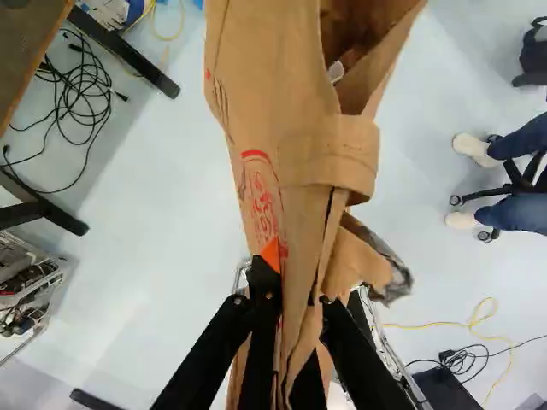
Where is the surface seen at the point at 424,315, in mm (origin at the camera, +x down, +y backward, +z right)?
(756, -1497, 1059)

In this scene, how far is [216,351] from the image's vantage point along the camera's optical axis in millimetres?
97

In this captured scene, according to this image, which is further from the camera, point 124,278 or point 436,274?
point 436,274

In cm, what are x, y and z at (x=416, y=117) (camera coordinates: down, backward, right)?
(-53.7, -112.5, 75.4)

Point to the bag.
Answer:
[295, 137]

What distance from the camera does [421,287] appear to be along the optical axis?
1.430m

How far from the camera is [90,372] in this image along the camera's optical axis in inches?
52.97

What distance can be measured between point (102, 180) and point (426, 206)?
185.8 centimetres

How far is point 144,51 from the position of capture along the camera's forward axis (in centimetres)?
91.0

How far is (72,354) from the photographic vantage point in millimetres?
1293

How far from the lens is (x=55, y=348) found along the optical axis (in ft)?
4.165

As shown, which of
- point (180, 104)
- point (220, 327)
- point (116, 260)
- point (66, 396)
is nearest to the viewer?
point (220, 327)

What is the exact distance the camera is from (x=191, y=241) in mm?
1178

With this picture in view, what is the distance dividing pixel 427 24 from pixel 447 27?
0.116 m

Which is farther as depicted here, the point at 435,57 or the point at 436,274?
the point at 436,274

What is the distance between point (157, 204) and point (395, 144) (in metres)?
1.365

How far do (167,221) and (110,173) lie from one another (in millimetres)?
367

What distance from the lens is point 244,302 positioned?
127mm
